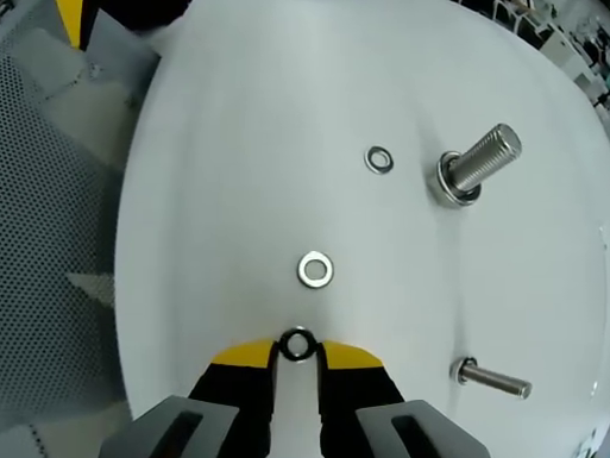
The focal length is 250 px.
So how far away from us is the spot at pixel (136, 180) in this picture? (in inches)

5.5 inches.

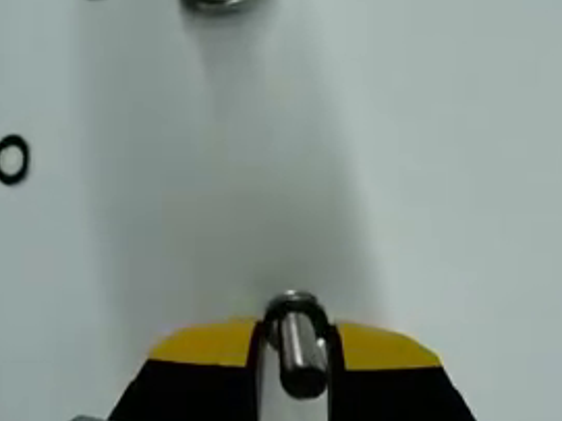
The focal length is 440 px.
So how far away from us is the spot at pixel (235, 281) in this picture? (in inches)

5.6 inches.

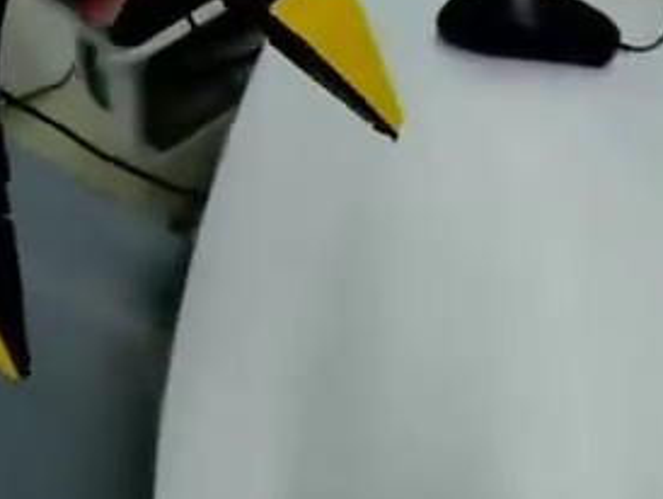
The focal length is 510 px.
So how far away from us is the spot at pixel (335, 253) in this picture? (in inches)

9.7 inches.

